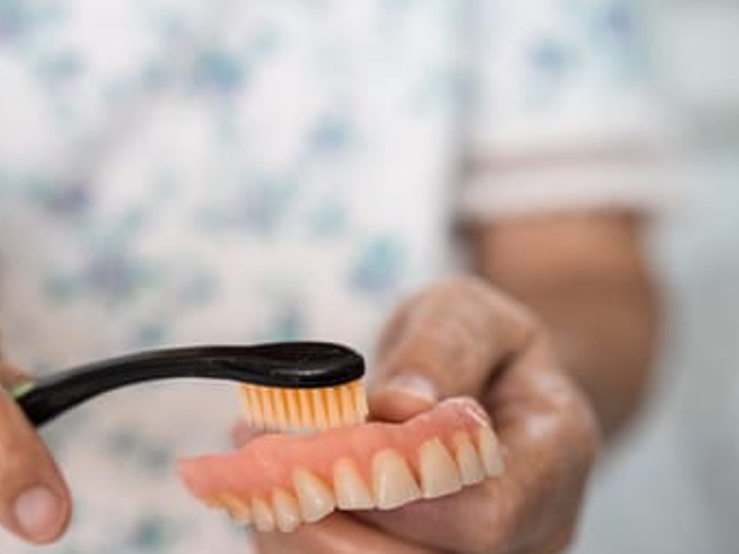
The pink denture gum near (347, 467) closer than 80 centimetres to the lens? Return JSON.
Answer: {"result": true}
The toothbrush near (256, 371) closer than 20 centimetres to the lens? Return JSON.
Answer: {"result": false}
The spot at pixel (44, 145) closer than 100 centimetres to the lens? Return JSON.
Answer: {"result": true}
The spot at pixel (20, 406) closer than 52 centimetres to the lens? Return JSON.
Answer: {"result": true}
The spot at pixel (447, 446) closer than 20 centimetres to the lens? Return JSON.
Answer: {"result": false}
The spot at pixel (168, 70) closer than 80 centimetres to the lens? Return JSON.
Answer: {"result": true}
